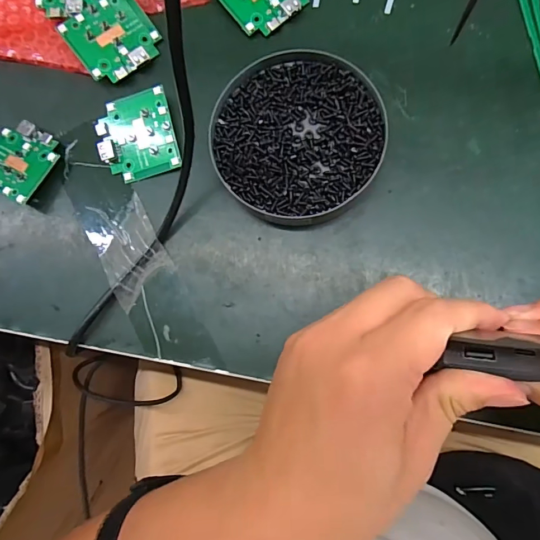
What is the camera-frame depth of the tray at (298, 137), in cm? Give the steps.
Opposite edges: (208, 137), (388, 137)
Actual size across the line of sight ≈ 12.0 cm
Apparent size = 388 − 208 = 180 px
Focal length ≈ 410 px
Distance from the camera = focal length × actual size ÷ apparent size = 410 × 12.0 ÷ 180 = 27.3 cm
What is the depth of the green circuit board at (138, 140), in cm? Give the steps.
Opposite edges: (123, 97), (148, 178)
Actual size across the line of sight ≈ 6.0 cm
Apparent size = √((148 − 123)² + (178 − 97)²) = 85 px
Distance from the camera = focal length × actual size ÷ apparent size = 410 × 6.0 ÷ 85 = 28.9 cm
